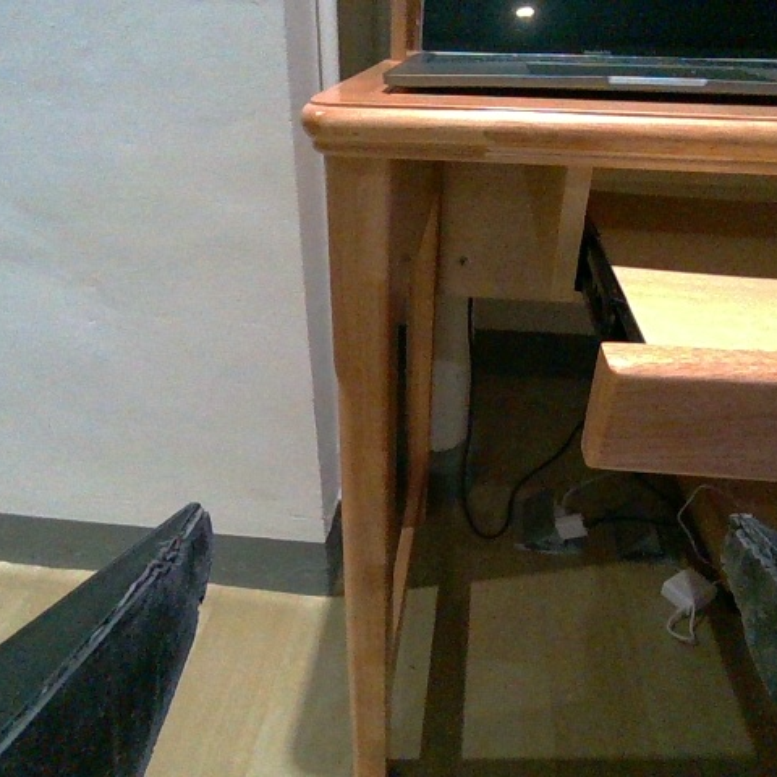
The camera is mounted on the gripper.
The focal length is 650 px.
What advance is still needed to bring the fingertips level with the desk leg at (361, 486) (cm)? 30.7
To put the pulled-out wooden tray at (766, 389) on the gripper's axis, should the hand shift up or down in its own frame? down
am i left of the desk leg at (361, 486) no
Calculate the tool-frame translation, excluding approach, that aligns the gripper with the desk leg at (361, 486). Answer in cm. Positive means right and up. [-4.3, -22.9]
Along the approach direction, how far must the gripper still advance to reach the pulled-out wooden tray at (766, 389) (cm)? 12.1
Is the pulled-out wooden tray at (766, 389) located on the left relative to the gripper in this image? no
